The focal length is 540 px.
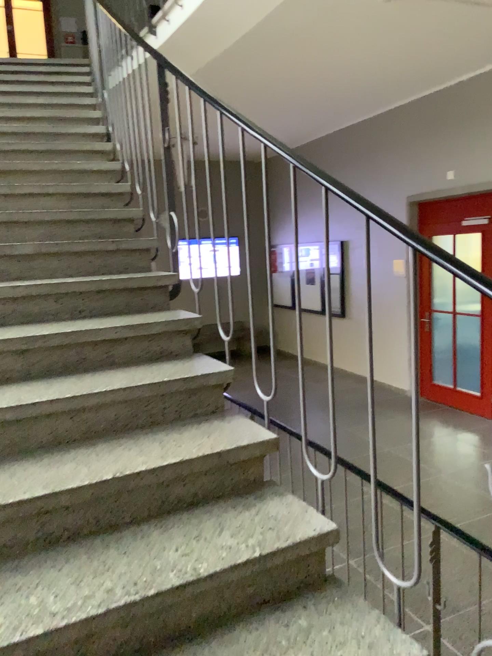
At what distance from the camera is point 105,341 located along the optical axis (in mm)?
2020

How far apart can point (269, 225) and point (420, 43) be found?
3548mm

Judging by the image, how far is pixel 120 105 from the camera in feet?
10.1

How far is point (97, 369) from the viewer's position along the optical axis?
199cm

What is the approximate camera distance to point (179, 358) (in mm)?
2082

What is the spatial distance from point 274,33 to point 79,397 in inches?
136

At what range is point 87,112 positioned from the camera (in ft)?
13.7

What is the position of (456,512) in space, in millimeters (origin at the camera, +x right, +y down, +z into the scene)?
(1483, 1346, 3814)

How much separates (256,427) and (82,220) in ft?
5.24

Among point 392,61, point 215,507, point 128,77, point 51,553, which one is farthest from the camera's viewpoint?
point 392,61

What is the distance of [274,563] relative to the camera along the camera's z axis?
4.47ft

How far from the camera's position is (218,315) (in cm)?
206

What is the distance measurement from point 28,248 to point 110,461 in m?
1.29

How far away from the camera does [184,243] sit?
220 centimetres

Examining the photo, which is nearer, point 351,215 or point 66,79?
point 351,215

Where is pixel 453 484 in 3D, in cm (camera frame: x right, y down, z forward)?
(159, 125, 414)

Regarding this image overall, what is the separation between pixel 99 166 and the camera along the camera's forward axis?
11.1ft

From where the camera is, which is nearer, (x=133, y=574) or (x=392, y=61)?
(x=133, y=574)

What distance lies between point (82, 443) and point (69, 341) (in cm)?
44

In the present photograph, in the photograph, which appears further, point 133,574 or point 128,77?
point 128,77

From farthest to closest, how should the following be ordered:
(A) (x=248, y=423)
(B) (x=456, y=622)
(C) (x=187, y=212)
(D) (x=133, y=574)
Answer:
(B) (x=456, y=622)
(C) (x=187, y=212)
(A) (x=248, y=423)
(D) (x=133, y=574)

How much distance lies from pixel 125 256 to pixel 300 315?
4.43 ft

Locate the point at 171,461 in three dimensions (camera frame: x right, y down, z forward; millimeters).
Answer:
(-202, 388, 1502)
